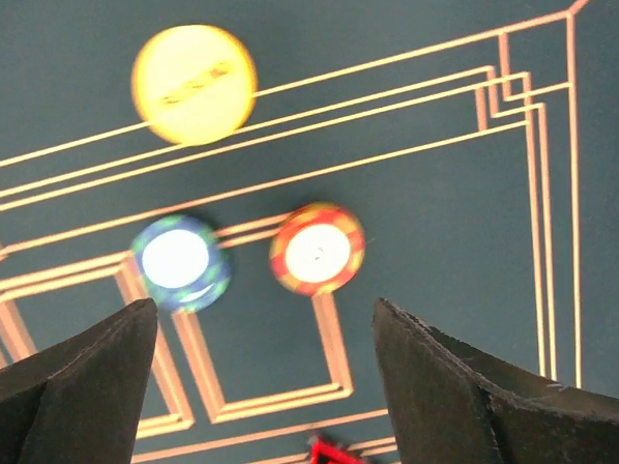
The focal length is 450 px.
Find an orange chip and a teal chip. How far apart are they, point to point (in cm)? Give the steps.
Orange chip: pixel (318, 249), depth ≈ 20.6 cm
Teal chip: pixel (179, 262), depth ≈ 21.4 cm
Difference across the image ≈ 6.5 cm
Depth difference = 21.4 - 20.6 = 0.8 cm
Distance = √(difference across the image² + depth difference²) = √(6.5² + 0.8²) = 6.5 cm
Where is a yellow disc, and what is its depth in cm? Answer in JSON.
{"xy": [194, 83], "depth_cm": 19.4}
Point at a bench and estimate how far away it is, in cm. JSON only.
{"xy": [461, 124], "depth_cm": 20.1}
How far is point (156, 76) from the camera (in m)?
0.193
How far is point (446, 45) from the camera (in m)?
0.190
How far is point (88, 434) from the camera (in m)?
0.095
